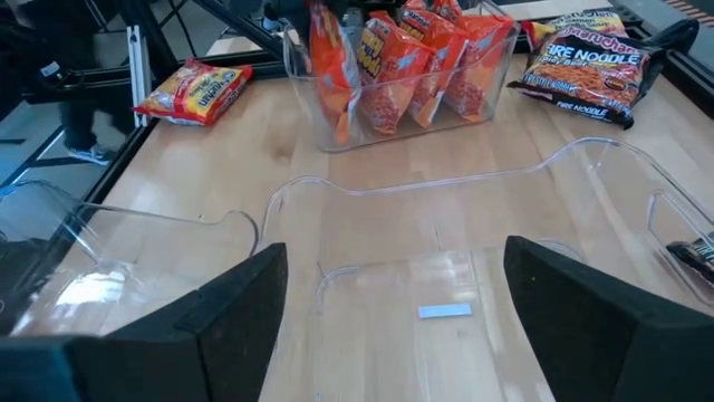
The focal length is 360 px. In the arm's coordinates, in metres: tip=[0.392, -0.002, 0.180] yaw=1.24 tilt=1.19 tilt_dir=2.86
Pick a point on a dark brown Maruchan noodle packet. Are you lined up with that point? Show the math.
Dark brown Maruchan noodle packet: pixel (594, 68)
Where the gripper would land if lowered vertically: below the image
Gap right in the image ≈ 0.250 m
Gap up in the image ≈ 0.341 m
Image right, in the arm's axes = (cos(yaw), sin(yaw)) = (cos(1.24), sin(1.24)) = (0.325, 0.946)
Image up, in the arm's axes = (-sin(yaw), cos(yaw)) = (-0.946, 0.325)
Move = gap right * image right + gap up * image up = 0.250 * (0.325, 0.946) + 0.341 * (-0.946, 0.325) = (-0.241, 0.347) m
Goal = tip + move = (0.392, -0.002) + (-0.241, 0.347) = (0.151, 0.345) m
Length of the move = sqrt((-0.241)^2 + 0.347^2) = 0.422 m
Lined up (within 0.02 m)? 0.422 >= 0.02, so no
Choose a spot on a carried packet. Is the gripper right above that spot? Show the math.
Carried packet: pixel (333, 60)
Where the gripper would land if lowered vertically: below the image
Gap right in the image ≈ -0.045 m
Gap up in the image ≈ 0.309 m
Image right, in the arm's axes = (cos(yaw), sin(yaw)) = (cos(1.24), sin(1.24)) = (0.325, 0.946)
Image up, in the arm's axes = (-sin(yaw), cos(yaw)) = (-0.946, 0.325)
Move = gap right * image right + gap up * image up = -0.045 * (0.325, 0.946) + 0.309 * (-0.946, 0.325) = (-0.307, 0.058) m
Goal = tip + move = (0.392, -0.002) + (-0.307, 0.058) = (0.085, 0.056) m
Length of the move = sqrt((-0.307)^2 + 0.058^2) = 0.312 m
Lined up (within 0.02 m)? 0.312 >= 0.02, so no
